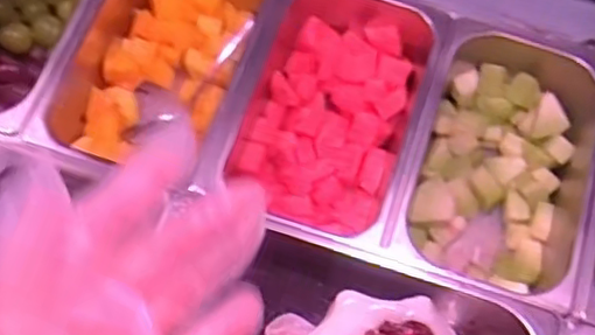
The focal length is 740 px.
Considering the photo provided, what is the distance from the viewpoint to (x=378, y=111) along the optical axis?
0.706 meters

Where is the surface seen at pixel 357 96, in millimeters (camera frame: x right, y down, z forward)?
(58, -68, 710)

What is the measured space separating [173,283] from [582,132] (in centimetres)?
48.7

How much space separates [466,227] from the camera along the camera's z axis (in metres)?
0.693

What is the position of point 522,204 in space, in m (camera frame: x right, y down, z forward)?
(0.210, 0.035, 0.684)

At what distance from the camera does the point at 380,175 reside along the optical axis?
68.9cm

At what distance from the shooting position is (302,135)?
2.343 ft

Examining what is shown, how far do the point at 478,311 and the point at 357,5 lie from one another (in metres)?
0.323

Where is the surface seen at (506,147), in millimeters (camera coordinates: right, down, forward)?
(206, -19, 721)

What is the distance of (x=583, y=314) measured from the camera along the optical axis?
1.895 ft

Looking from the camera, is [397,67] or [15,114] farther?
[397,67]

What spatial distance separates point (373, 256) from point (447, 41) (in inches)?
8.63

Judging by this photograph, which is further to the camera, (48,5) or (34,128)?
(48,5)

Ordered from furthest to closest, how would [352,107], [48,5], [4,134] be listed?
[48,5], [352,107], [4,134]

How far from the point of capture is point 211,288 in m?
0.336

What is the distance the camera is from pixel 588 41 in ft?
2.277

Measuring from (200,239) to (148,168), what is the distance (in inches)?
1.52

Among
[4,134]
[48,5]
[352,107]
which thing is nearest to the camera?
[4,134]

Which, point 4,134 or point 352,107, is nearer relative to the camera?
point 4,134

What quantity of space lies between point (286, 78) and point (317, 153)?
0.079m

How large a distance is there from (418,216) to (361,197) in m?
0.056

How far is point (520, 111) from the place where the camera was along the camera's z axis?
2.353 ft

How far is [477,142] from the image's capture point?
0.706 meters
